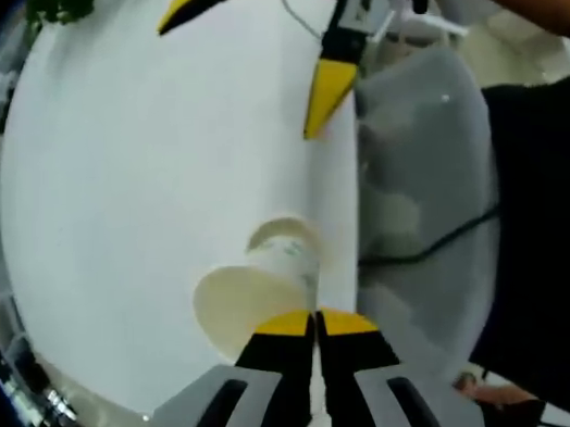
Q1. Depth difference? pixel x=203, y=141 vs. pixel x=397, y=109.
1. 3.1 inches 2. 1.0 inches 3. 1.8 inches 4. 0.6 inches
A1. 3. 1.8 inches

Q2. Depth difference? pixel x=293, y=105 vs. pixel x=437, y=334.
1. 3.0 inches 2. 6.5 inches
A2. 1. 3.0 inches

Q3. what depth is pixel x=342, y=301 at
1. 18.6 inches 2. 27.6 inches 3. 12.6 inches 4. 8.5 inches
A3. 3. 12.6 inches

Q4. At what distance from the camera does pixel x=200, y=167 appear?
1. 8.1 inches 2. 11.8 inches 3. 5.5 inches 4. 3.7 inches
A4. 2. 11.8 inches

Q5. I'd like the distance from the camera to pixel x=169, y=251.
1. 6.3 inches 2. 23.8 inches 3. 3.2 inches 4. 12.2 inches
A5. 4. 12.2 inches

